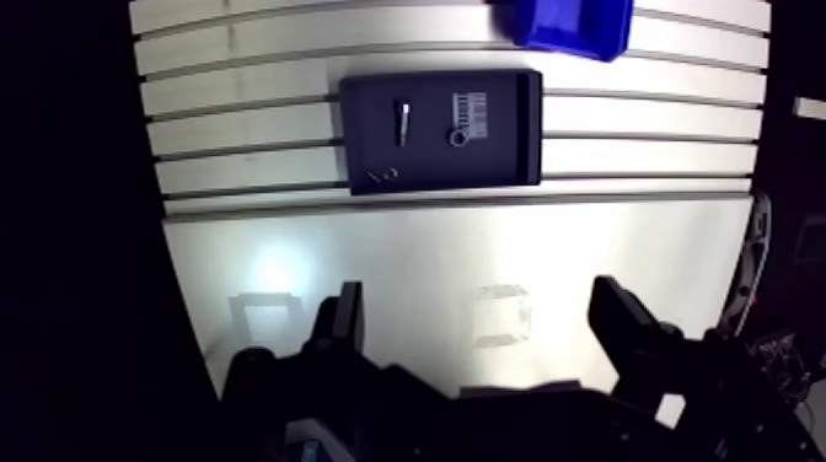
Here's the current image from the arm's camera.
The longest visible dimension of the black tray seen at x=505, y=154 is 209 mm.
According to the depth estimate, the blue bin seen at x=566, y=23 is 451 mm from the camera.
